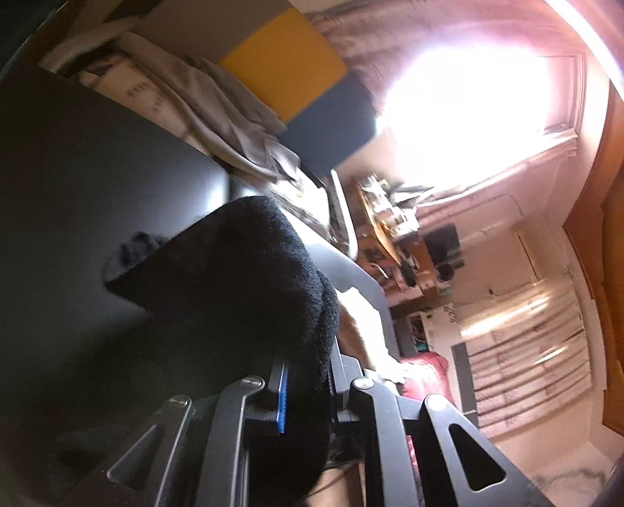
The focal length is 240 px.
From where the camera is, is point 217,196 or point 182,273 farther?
point 217,196

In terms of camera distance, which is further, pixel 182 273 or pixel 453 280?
pixel 453 280

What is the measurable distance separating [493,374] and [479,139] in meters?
3.025

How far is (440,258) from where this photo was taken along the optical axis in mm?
2698

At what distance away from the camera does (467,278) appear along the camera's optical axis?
9.294 ft

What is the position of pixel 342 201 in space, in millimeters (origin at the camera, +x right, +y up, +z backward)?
(169, 328, -1091)

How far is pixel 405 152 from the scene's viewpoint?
53.22 inches

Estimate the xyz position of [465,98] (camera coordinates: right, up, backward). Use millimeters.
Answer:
(897, 976, -866)

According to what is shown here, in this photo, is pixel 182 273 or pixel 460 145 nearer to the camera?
pixel 182 273

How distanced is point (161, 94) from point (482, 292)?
12.277 feet

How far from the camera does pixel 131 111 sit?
255mm

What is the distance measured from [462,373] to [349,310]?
3161 mm

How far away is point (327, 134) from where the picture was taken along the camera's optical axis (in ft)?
3.085

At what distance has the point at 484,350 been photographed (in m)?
2.558

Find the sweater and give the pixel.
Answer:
(242,281)

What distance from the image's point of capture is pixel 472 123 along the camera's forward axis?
1.040m

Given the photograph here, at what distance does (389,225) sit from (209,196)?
147.5cm

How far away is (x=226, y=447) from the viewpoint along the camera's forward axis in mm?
47

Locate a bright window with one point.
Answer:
(468, 98)
